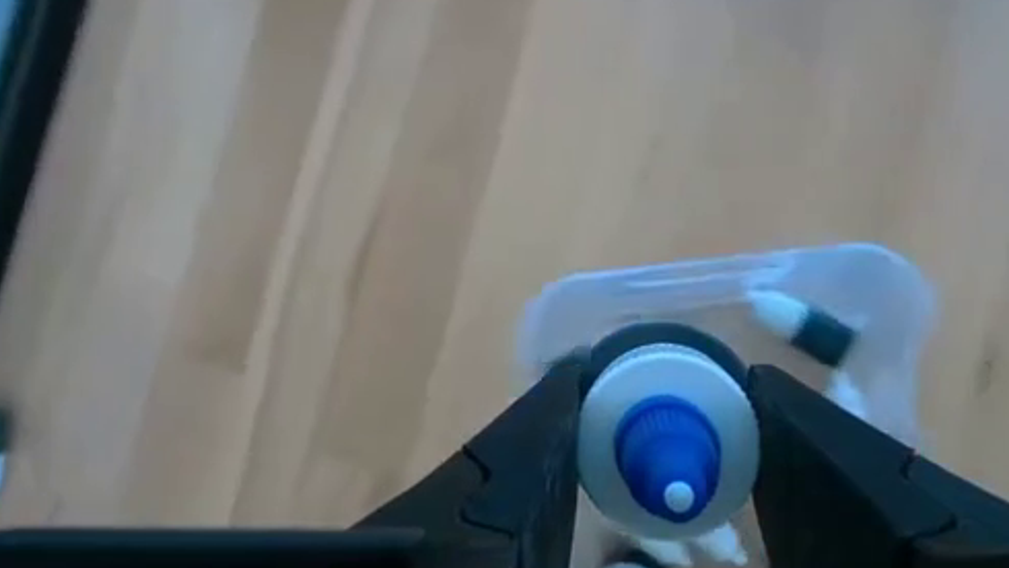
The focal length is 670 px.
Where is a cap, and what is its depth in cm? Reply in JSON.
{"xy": [668, 408], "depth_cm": 8.9}
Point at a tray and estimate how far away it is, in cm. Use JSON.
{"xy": [884, 289], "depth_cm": 29.5}
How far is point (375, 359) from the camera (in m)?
0.32
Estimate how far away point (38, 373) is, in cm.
34.3
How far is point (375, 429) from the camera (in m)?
0.32
